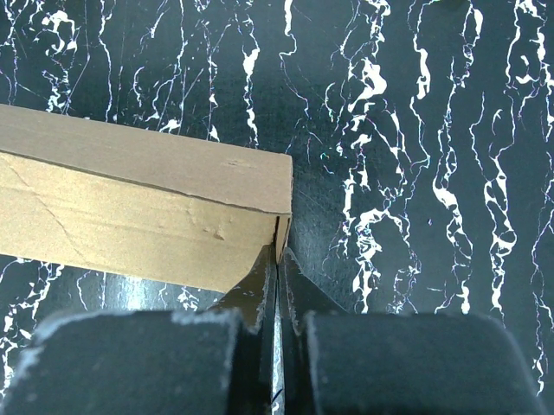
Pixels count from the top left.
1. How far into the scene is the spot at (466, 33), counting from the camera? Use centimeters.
34.9 cm
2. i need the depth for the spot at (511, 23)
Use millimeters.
352 mm
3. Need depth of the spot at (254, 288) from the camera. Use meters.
0.096 m
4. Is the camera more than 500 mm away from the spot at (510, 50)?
no
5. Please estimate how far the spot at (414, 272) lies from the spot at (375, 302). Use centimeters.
4.9 cm
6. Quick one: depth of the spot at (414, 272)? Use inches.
13.4 in
